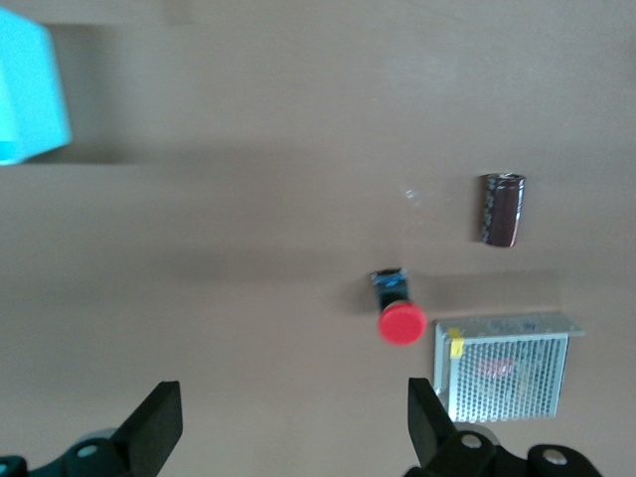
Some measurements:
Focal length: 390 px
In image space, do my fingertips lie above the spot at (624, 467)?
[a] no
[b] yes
[b]

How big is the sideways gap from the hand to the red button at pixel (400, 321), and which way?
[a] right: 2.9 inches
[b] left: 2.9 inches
[a]

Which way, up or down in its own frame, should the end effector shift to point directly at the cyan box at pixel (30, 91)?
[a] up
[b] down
[a]

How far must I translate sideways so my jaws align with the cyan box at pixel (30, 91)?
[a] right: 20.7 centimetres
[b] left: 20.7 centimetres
[b]

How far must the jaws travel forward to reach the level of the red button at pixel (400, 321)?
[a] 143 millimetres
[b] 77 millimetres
[a]

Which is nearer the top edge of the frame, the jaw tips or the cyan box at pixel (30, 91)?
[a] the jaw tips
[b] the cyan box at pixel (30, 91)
[b]

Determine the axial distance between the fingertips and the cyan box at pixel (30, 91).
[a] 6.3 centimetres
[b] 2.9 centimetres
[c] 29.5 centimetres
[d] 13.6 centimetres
[d]

